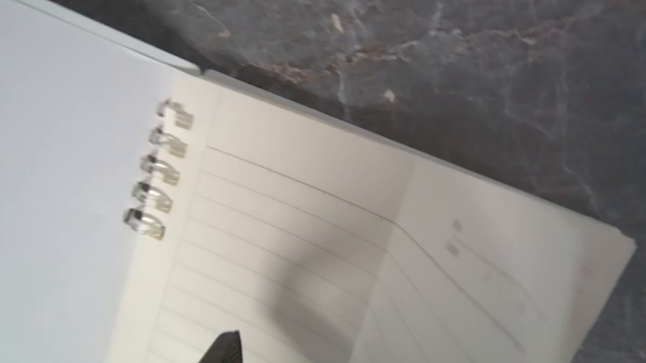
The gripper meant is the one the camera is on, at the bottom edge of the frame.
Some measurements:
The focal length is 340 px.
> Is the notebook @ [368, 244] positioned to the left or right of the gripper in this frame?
Right.
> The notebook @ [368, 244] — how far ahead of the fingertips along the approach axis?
3.2 cm.
